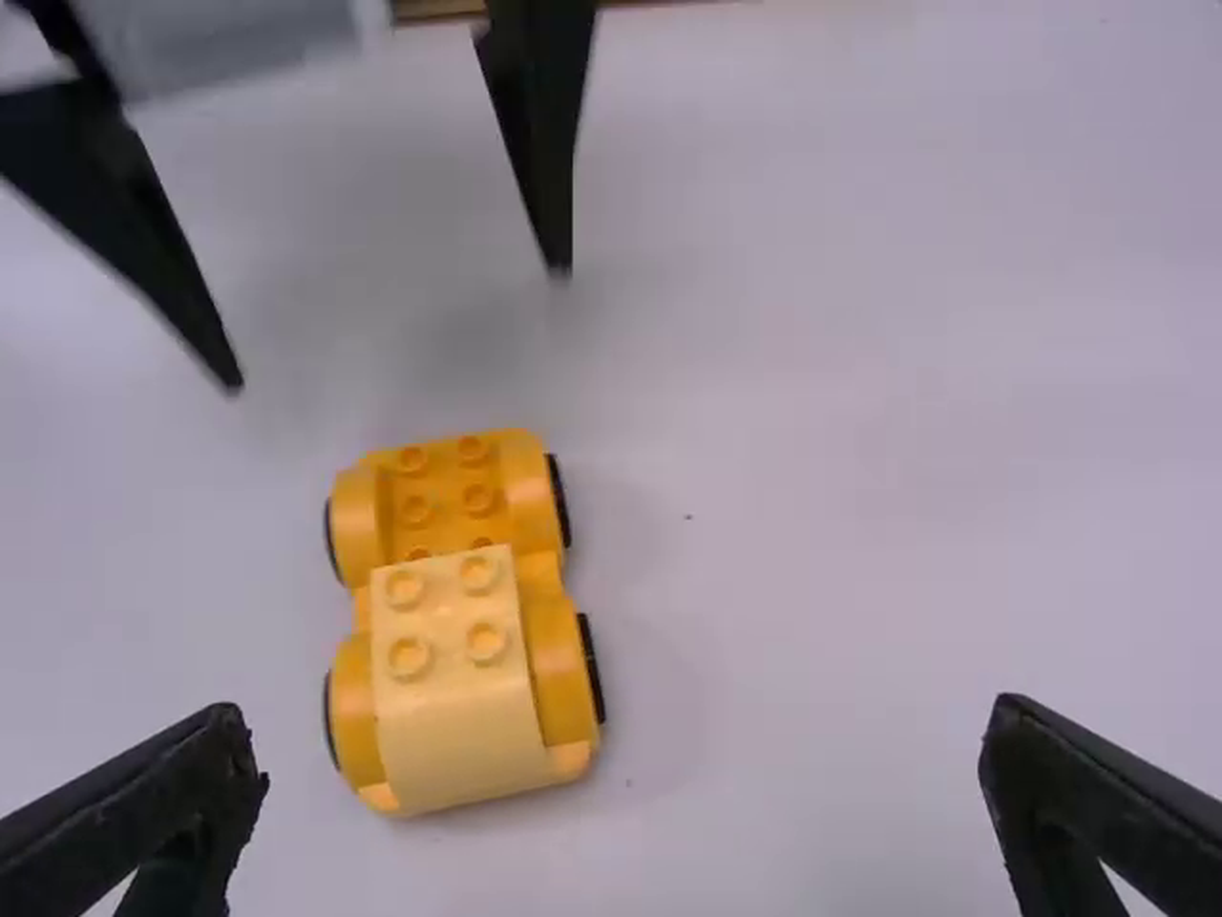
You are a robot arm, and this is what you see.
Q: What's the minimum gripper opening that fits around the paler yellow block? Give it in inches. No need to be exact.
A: 2
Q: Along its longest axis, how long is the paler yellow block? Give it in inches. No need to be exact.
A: 4
